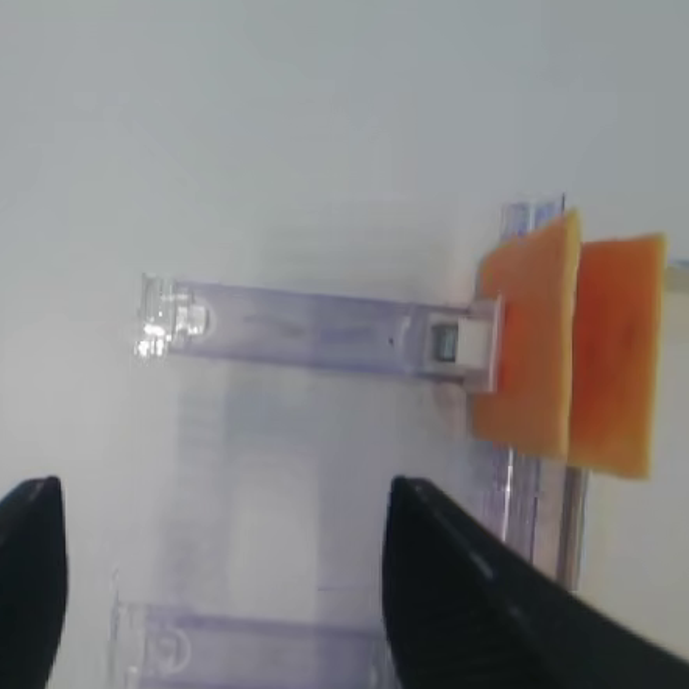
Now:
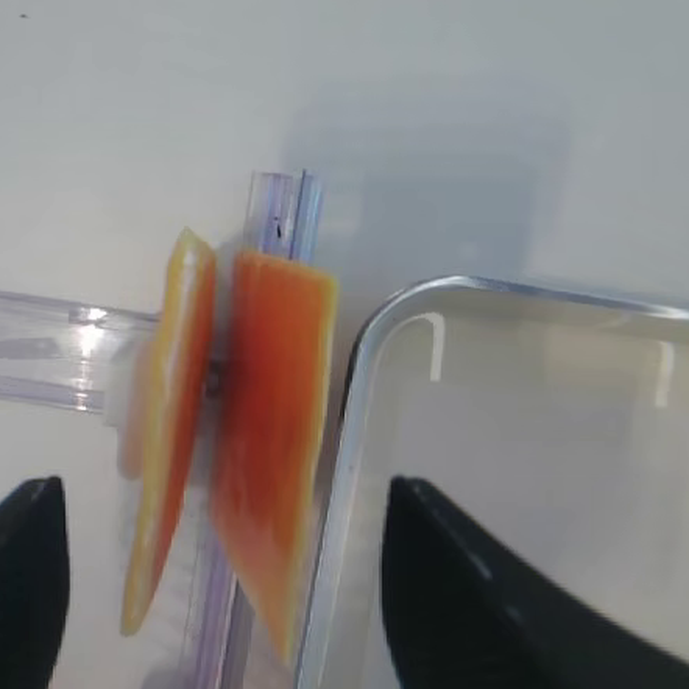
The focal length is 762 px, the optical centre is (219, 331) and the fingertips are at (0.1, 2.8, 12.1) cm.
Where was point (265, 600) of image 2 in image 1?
[615, 447]
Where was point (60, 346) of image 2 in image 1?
[376, 332]
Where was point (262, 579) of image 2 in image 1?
[605, 437]
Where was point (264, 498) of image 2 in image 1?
[600, 388]
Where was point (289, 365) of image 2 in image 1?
[624, 296]
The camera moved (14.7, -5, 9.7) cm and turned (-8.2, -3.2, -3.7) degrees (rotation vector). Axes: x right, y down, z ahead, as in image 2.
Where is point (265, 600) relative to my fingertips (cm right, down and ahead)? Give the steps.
Match in image 1: (615, 447)
Lens distortion: small
Without the rotation = (615, 447) rotated by (8.2, 3.2, 3.7) degrees = (660, 366)
Shift in x = 660 - 265 = 395 px
Pixels from centre = 660 - 219 = 441 px
Depth = (focal length * move right - pixels from centre * move ahead) / shift = (762 * 14.7 - 441 * 9.7) / 395 = (11201.4 - 4277.7) / 395 = 6923.7 / 395 = 17.5 cm
Right of the camera = (x - centre x) * depth / focal length = (265 - 219) * 17.5 / 762 = 1.1 cm
Down from the camera = (y - centre y) * depth / focal length = (600 - 331) * 17.5 / 762 = 6.2 cm
From the fingertips = (right, down, depth) - fingertips = (1.1, 6.2, 17.5) - (0.1, 2.8, 12.1) = (1.0, 3.4, 5.4) cm
Between the fingers? no
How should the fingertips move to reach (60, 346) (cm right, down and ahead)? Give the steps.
Match in image 1: (376, 332)
Lens distortion: small
Without the rotation = (376, 332) rotated by (8.2, 3.2, 3.7) degrees = (426, 233)
Shift in x = 426 - 60 = 366 px
Pixels from centre = 426 - 219 = 207 px
Depth = (focal length * move right - pixels from centre * move ahead) / shift = (762 * 14.7 - 207 * 9.7) / 366 = (11201.4 - 2007.9) / 366 = 9193.5 / 366 = 25.1 cm
Right of the camera = (x - centre x) * depth / focal length = (60 - 219) * 25.1 / 762 = -5.2 cm
Down from the camera = (y - centre y) * depth / focal length = (346 - 331) * 25.1 / 762 = 0.5 cm
From the fingertips = (right, down, depth) - fingertips = (-5.2, 0.5, 25.1) - (0.1, 2.8, 12.1) = (-5.3, -2.3, 13.0) cm
Between the fingers? no
